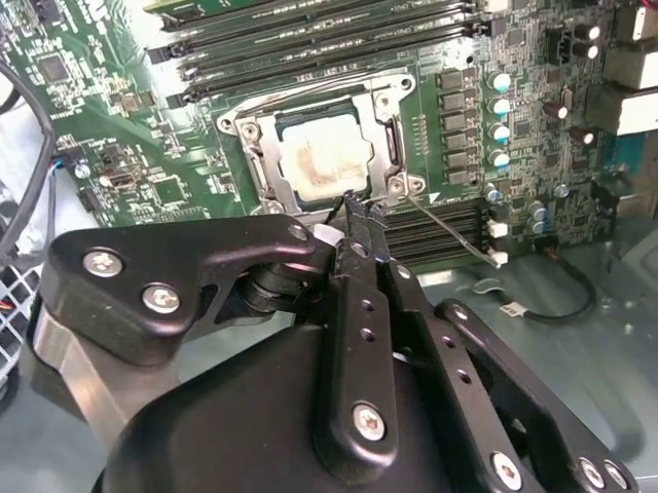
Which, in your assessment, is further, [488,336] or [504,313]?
[504,313]

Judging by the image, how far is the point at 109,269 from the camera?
0.07 m

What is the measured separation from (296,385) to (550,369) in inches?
6.60

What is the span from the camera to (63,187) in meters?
0.25

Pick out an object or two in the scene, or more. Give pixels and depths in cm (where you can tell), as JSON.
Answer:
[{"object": "thin wire locking lever", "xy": [464, 242]}, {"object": "cpu cover", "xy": [384, 143], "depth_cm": 21.2}]

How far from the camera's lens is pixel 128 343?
0.07 metres

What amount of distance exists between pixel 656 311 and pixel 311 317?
171 mm

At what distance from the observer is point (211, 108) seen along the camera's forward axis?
209 millimetres

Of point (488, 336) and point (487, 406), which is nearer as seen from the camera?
point (487, 406)

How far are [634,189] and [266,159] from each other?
19.4cm

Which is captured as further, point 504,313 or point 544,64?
point 504,313

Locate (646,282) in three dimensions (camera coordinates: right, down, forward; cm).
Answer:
(14.9, 1.8, 18.8)

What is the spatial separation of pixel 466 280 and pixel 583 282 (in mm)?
63

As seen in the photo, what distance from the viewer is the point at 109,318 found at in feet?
0.21

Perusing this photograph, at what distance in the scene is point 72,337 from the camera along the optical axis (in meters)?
0.07

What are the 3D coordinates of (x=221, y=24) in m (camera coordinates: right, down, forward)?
(-0.048, -0.101, 0.184)

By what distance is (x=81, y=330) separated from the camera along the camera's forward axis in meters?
0.07

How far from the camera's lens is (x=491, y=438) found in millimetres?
70
